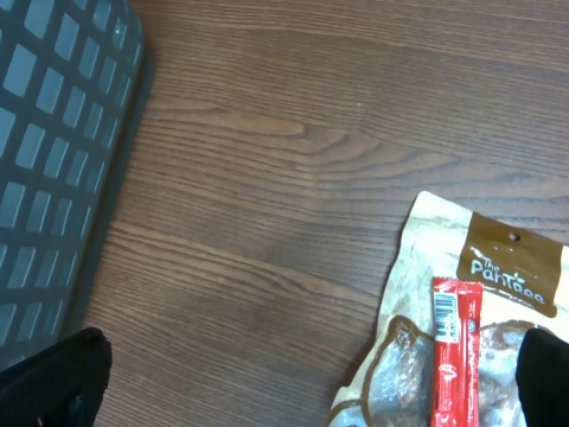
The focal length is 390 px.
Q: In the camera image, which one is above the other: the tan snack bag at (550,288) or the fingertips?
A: the tan snack bag at (550,288)
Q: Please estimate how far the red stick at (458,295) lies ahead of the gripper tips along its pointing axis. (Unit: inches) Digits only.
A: 5.5
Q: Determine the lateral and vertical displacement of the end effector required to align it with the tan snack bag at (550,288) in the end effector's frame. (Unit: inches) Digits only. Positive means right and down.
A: (+6.7, +3.7)
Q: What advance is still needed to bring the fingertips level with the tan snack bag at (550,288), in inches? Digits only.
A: 5.9
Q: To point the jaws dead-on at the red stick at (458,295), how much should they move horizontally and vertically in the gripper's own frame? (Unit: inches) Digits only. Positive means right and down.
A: (+4.0, +3.6)
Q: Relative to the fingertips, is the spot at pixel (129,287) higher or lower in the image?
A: higher
